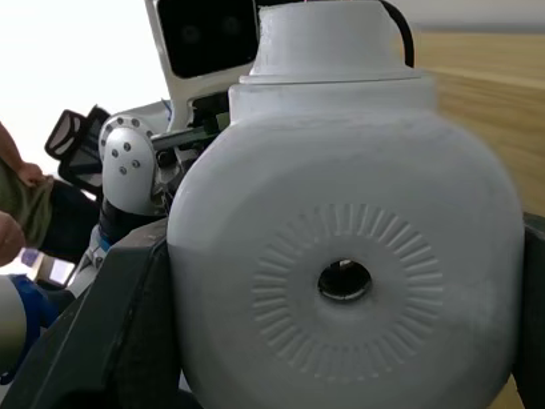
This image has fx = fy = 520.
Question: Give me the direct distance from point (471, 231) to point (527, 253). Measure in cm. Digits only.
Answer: 1.3

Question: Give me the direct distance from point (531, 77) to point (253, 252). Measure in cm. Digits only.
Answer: 44.2

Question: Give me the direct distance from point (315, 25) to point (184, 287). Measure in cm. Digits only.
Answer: 4.8

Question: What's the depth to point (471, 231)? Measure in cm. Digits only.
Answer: 7.9

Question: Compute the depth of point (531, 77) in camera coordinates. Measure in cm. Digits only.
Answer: 43.9

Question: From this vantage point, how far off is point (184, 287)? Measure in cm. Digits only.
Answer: 8.4

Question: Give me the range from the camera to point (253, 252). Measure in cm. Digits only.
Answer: 8.1

